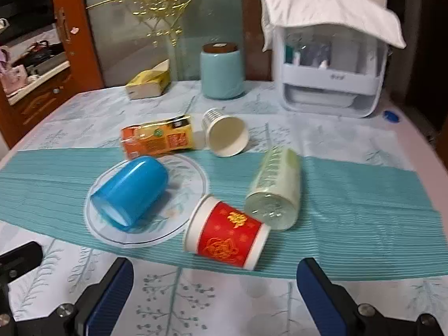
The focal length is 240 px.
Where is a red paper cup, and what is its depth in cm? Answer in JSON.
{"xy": [228, 236], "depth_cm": 23.5}
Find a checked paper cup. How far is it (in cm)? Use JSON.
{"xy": [224, 133], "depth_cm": 39.6}
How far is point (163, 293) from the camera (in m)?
0.250
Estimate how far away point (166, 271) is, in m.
0.270
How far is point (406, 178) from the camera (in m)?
0.345
